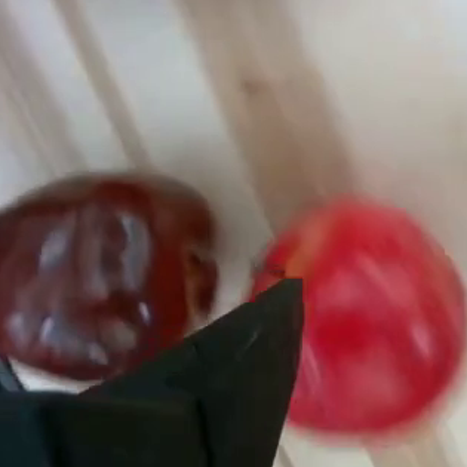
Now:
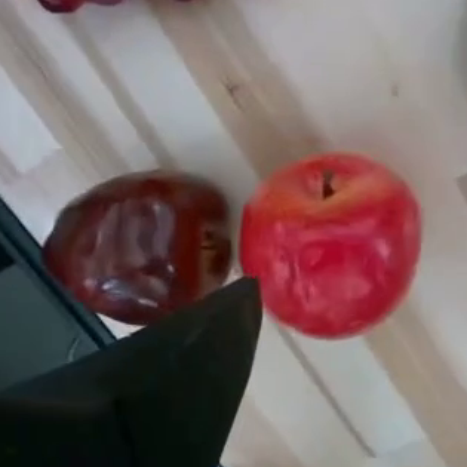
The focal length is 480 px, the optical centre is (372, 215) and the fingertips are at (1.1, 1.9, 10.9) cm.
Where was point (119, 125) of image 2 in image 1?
[82, 102]
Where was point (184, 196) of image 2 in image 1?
[166, 211]
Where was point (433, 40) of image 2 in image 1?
out of view
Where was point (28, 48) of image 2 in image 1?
out of view
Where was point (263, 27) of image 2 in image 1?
[309, 21]
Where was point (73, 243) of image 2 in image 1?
[2, 261]
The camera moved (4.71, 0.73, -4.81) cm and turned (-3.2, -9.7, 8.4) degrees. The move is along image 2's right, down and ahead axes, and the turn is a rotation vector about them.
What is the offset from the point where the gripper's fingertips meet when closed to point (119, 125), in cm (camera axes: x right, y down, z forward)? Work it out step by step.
Same point in image 1: (82, 102)
Lens distortion: small
With the camera's turn undone = (82, 102) rotated by (3.2, 9.7, -8.4) degrees = (167, 119)
Parallax in x = 167 - 119 = 48 px
Pixels from centre = 167 - 372 = -205 px
Depth = (focal length × move right - pixels from centre × move ahead) / parallax = (480 × 4.71 - (-205) × (-4.81)) / 48 = (2260.8 - 986.05) / 48 = 1274.75 / 48 = 26.6 cm
Right of the camera = (x - centre x) × depth / focal length = (119 - 372) × 26.6 / 480 = -14.0 cm
Down from the camera = (y - centre y) × depth / focal length = (125 - 215) × 26.6 / 480 = -5.0 cm
From the fingertips = (right, down, depth) - fingertips = (-14.0, -5.0, 26.6) - (1.1, 1.9, 10.9) = (-15.1, -6.9, 15.7) cm
Between the fingers? no
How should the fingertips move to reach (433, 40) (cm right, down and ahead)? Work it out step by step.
Same point in image 1: out of view, so can't triangulate
Depth by eye ≈ 22.7 cm
Right of the camera = (x - centre x) × depth / focal length = (433 - 372) × 22.7 / 480 = 2.9 cm
Down from the camera = (y - centre y) × depth / focal length = (40 - 215) × 22.7 / 480 = -8.3 cm
From the fingertips = (right, down, depth) - fingertips = (2.9, -8.3, 22.7) - (1.1, 1.9, 10.9) = (1.8, -10.2, 11.8) cm
Between the fingers? no
